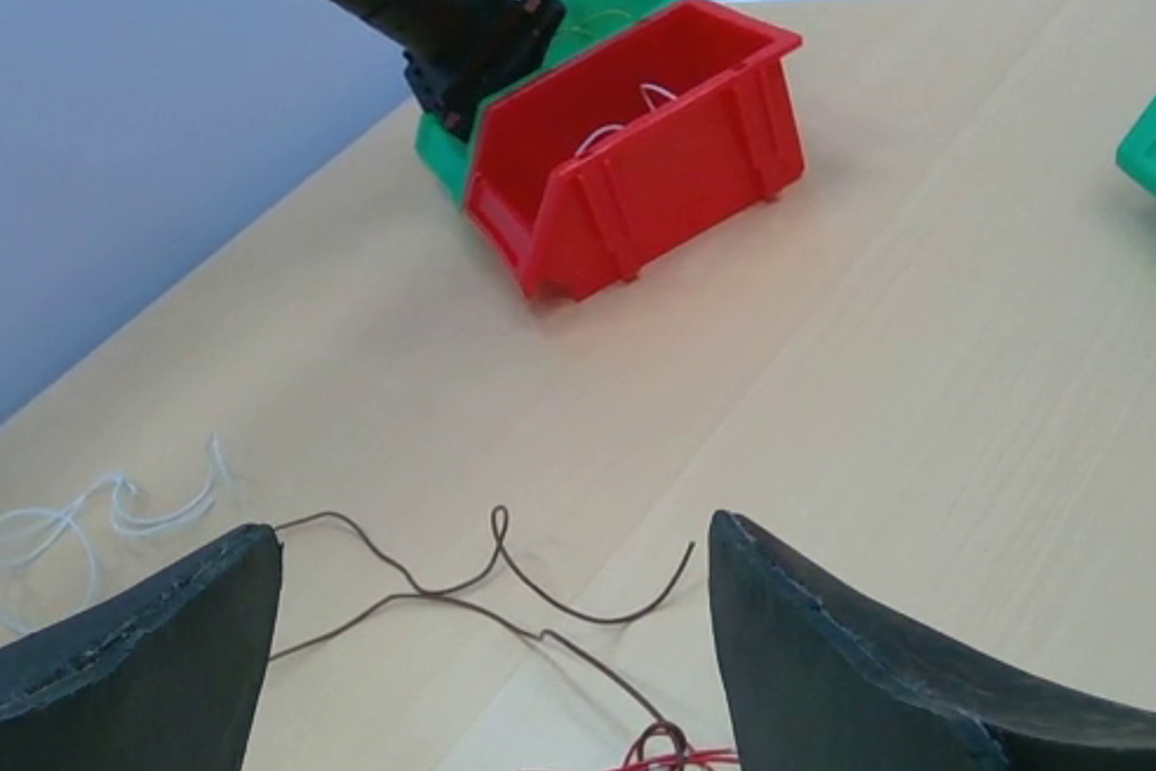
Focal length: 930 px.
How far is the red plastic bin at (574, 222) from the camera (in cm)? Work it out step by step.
Physical size ≈ 18.3 cm
Opposite edges: (484, 234), (784, 67)
Size in pixels = √((784 − 484)² + (234 − 67)²) = 343 px
Distance from the camera = focal length × physical size / size in pixels = 930 × 18.3 / 343 = 49.6 cm
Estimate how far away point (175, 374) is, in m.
0.622
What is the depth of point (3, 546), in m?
0.550
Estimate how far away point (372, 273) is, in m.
0.618
